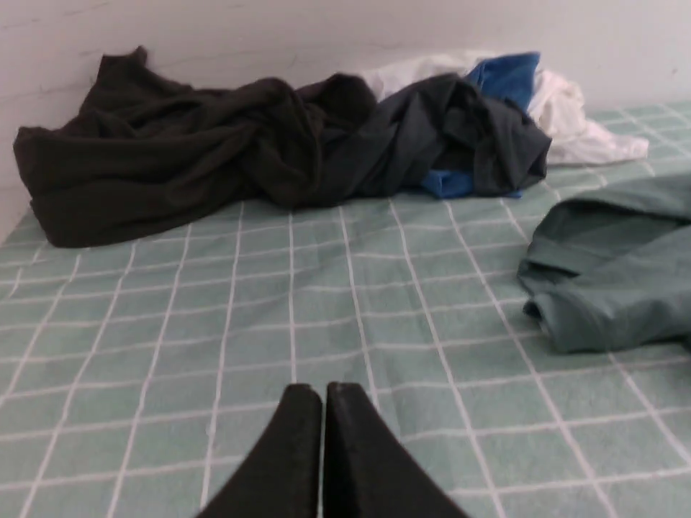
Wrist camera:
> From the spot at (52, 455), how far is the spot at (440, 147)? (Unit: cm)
42.0 cm
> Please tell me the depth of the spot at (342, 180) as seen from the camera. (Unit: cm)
60.1 cm
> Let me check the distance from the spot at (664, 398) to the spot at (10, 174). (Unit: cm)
74.4 cm
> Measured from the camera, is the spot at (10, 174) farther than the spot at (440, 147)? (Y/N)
Y
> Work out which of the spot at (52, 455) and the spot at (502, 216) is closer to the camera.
the spot at (52, 455)
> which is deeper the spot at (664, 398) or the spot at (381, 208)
the spot at (381, 208)
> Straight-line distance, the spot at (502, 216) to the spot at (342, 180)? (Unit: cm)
14.6 cm
